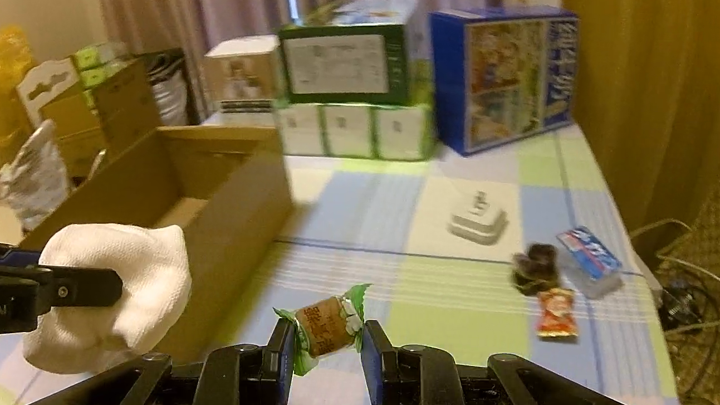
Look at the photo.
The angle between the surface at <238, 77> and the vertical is 0°.
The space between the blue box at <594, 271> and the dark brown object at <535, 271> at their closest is 1.2 cm.
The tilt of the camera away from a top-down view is 55°.
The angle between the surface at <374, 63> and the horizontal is 90°.
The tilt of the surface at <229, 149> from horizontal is 90°.
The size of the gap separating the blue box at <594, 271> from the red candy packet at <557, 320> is 1.5 cm.
